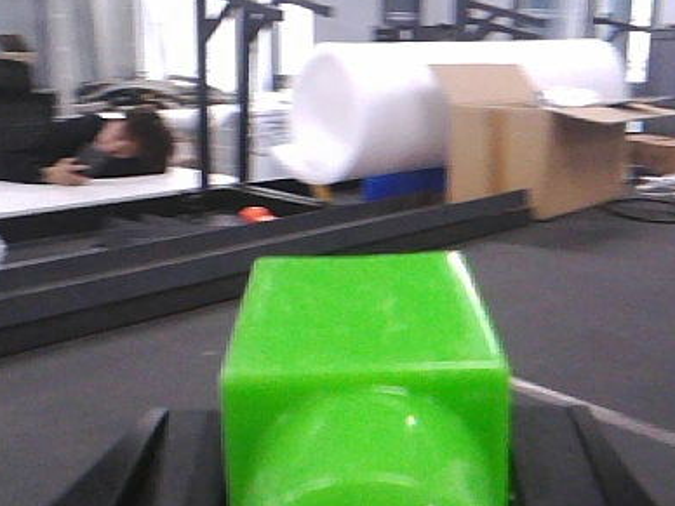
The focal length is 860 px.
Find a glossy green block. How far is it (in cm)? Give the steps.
Pixel: (366, 371)
Opposite edges: (227, 468), (507, 461)
Apparent size = √((507 − 227)² + (468 − 461)²) = 280 px
Real size ≈ 3.2 cm
Depth = focal length × real size ÷ apparent size = 860 × 3.2 ÷ 280 = 9.8 cm
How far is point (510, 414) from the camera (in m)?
0.11
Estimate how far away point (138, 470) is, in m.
0.10
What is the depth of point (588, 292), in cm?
131.2
